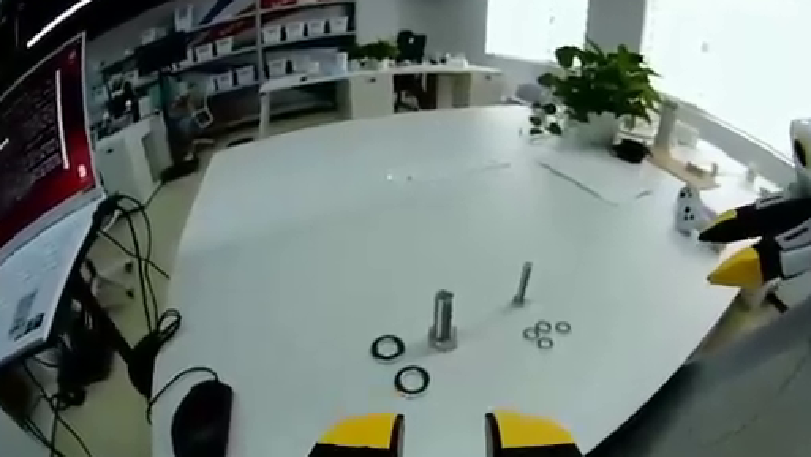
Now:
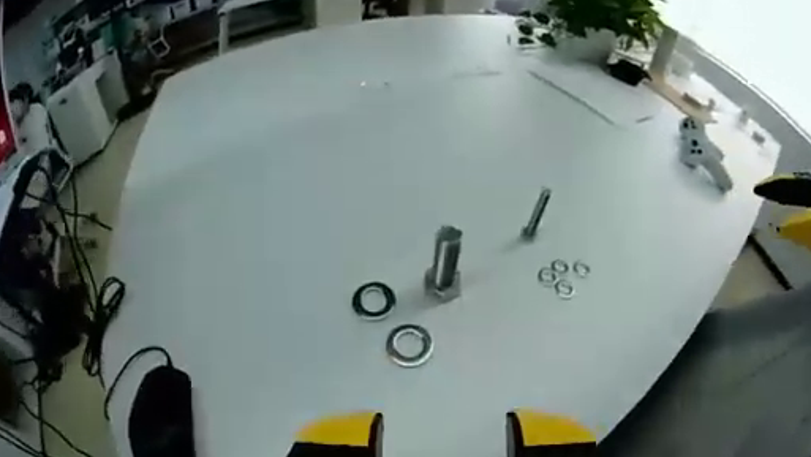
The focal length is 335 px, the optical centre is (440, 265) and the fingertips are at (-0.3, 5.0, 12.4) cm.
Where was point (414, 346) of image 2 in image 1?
[416, 382]
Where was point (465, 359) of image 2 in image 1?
[458, 394]
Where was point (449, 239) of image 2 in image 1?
[443, 299]
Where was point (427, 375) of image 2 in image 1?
[426, 405]
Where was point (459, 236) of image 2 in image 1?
[451, 297]
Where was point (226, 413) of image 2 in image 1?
[261, 421]
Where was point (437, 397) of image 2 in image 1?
[431, 421]
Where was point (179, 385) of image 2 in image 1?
[224, 393]
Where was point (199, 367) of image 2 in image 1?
[242, 386]
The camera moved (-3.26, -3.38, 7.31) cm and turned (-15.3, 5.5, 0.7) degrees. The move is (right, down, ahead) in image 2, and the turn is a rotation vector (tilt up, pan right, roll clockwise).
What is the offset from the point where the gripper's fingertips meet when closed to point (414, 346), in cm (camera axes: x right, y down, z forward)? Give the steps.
Match in image 1: (416, 382)
Lens distortion: too large to triangulate
Estimated depth ~ 25.6 cm
Right of the camera = (x - centre x) * depth / focal length = (414 - 440) * 25.6 / 335 = -2.0 cm
Down from the camera = (y - centre y) * depth / focal length = (346 - 265) * 25.6 / 335 = 6.2 cm
Offset = (right, down, depth) - fingertips = (-2.0, 6.2, 25.6) - (-0.3, 5.0, 12.4) = (-1.7, 1.2, 13.2) cm
Would closing now pinch that exact spot? no
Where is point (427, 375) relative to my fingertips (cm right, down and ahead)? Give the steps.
Match in image 1: (426, 405)
Lens distortion: too large to triangulate
Estimated depth ~ 24.3 cm
Right of the camera ~ -0.9 cm
Down from the camera ~ 8.3 cm
Offset = (right, down, depth) - fingertips = (-0.9, 8.3, 24.3) - (-0.3, 5.0, 12.4) = (-0.6, 3.3, 11.9) cm
Would closing now pinch that exact spot? no
